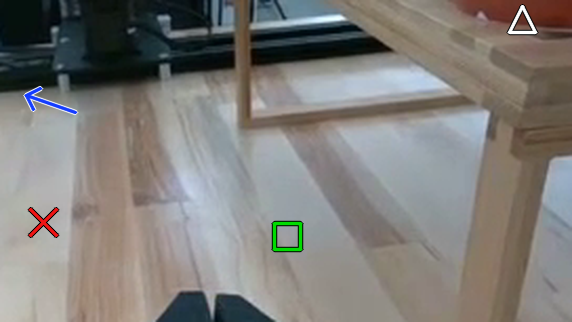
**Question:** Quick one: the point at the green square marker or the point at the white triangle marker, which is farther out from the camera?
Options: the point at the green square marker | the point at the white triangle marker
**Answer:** the point at the green square marker

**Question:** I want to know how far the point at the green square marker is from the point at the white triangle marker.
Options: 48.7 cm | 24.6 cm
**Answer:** 24.6 cm

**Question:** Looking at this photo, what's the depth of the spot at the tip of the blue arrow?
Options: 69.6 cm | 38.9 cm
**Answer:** 69.6 cm

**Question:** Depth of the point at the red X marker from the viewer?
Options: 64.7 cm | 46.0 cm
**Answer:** 46.0 cm

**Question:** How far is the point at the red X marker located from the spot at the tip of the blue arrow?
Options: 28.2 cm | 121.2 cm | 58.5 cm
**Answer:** 28.2 cm

